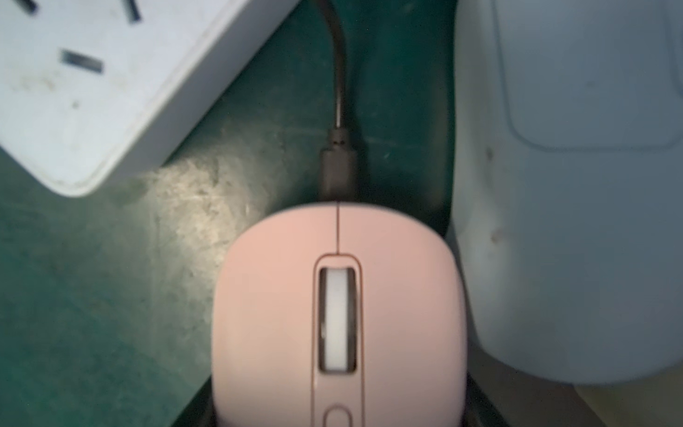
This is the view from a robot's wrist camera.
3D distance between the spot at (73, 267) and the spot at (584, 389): 6 in
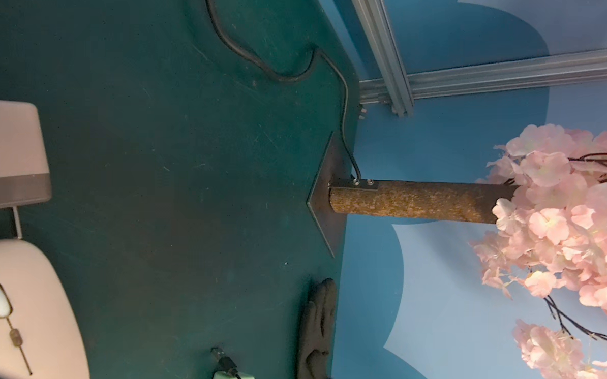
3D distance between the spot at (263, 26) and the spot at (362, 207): 11 in
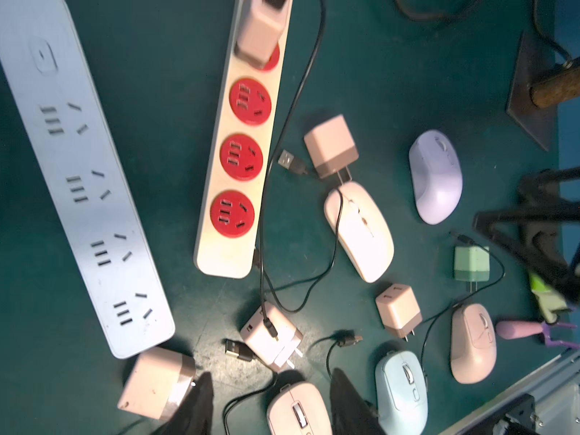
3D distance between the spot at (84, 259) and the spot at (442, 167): 14 in
